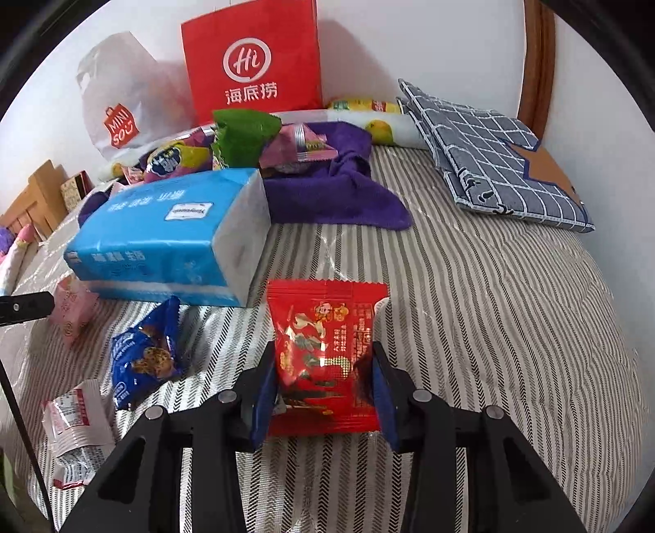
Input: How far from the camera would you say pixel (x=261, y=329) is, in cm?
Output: 13.9
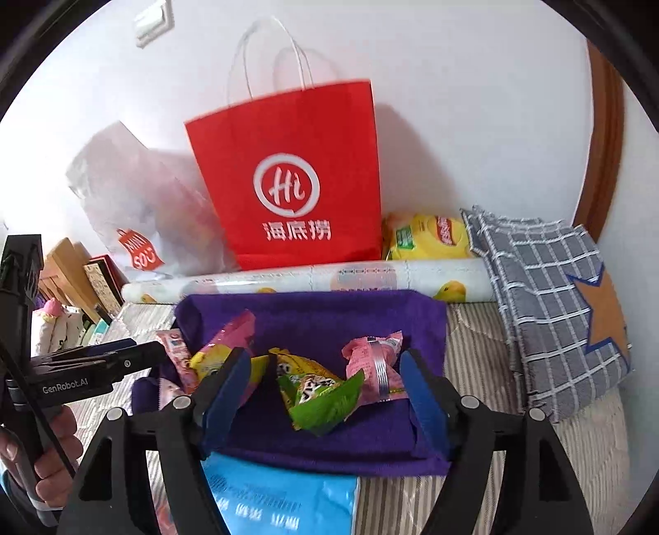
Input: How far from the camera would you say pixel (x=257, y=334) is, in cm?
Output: 32.5
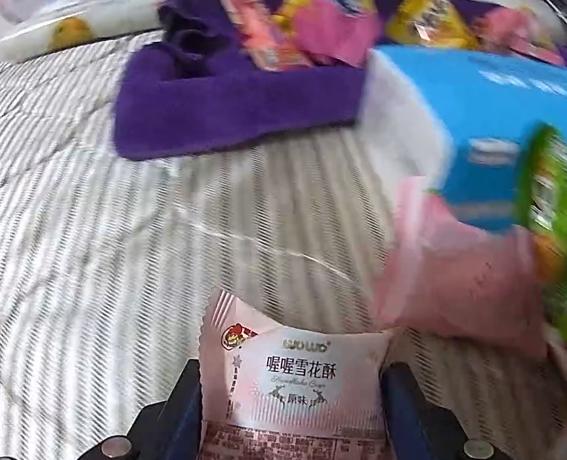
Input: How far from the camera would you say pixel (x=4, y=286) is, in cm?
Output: 15.3
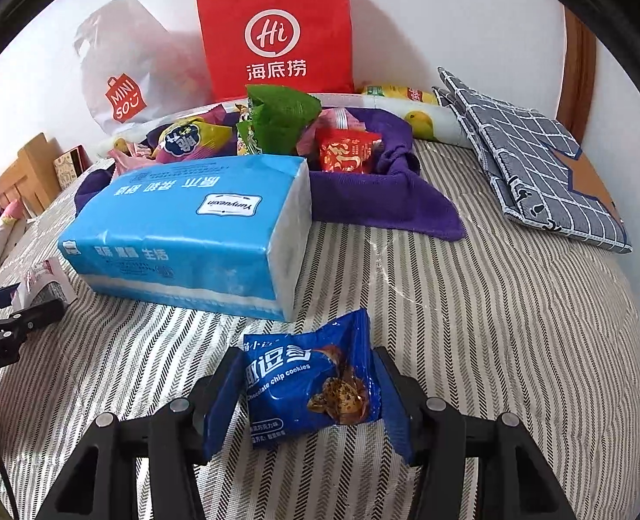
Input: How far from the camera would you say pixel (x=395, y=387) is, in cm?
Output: 8.1
